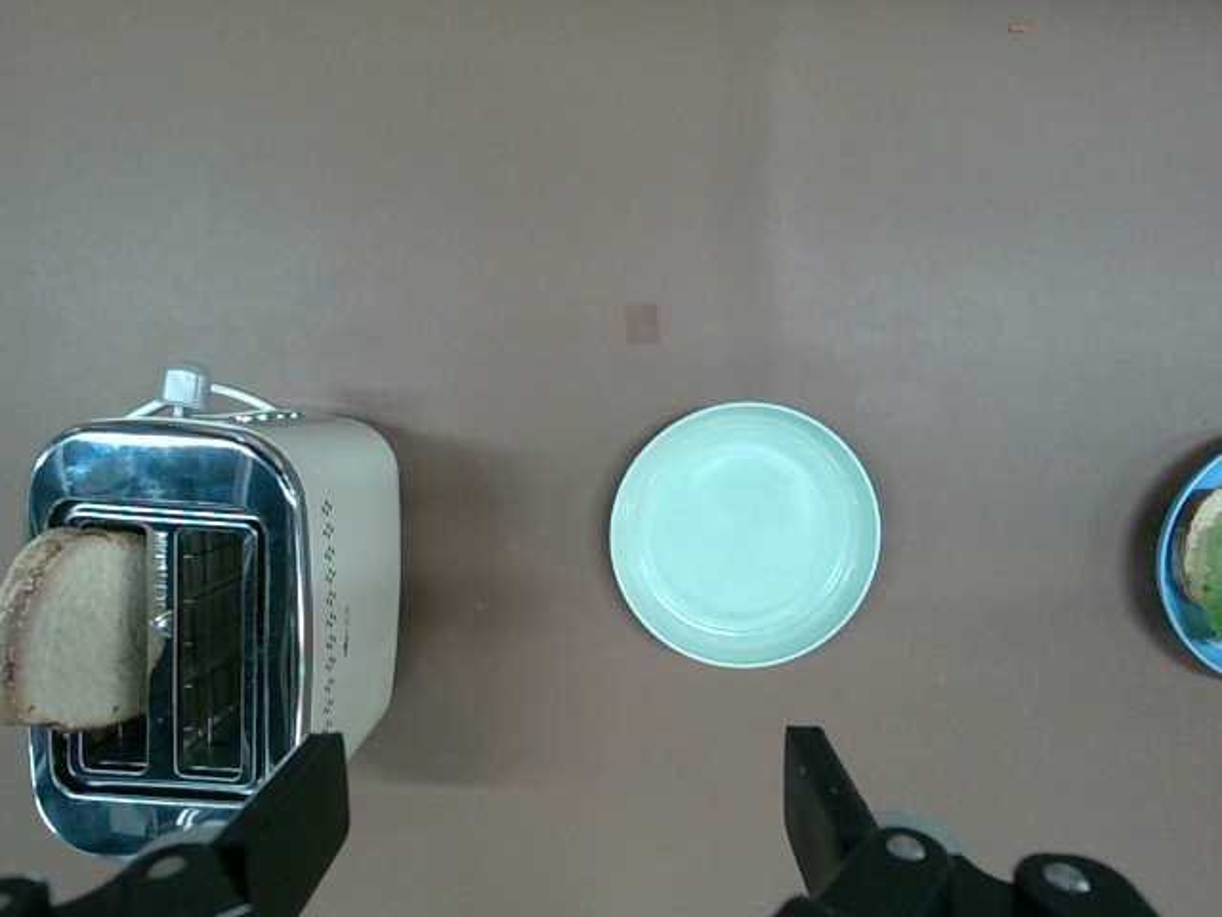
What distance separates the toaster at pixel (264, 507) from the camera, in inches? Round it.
15 inches
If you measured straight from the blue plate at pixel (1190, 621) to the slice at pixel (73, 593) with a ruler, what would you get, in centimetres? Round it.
73 centimetres
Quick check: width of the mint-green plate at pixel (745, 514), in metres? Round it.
0.20 metres
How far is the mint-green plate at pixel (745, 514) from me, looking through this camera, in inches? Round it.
22 inches
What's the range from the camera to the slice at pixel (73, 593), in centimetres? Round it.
36 centimetres
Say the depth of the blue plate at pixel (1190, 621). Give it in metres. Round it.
0.55 metres
